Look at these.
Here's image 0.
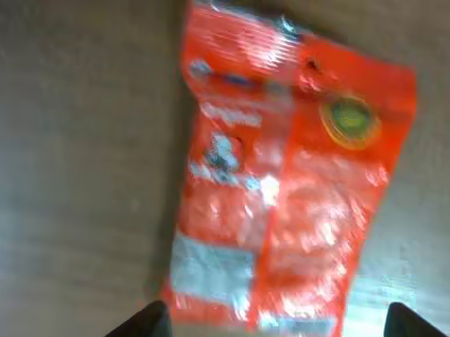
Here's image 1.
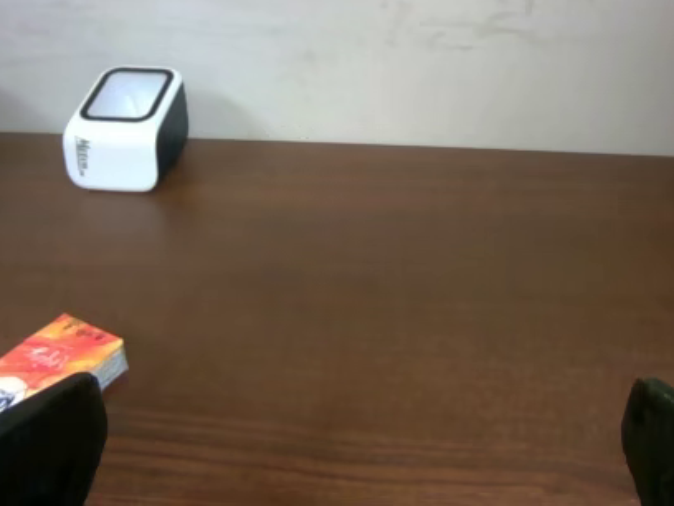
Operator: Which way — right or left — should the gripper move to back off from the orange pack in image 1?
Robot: right
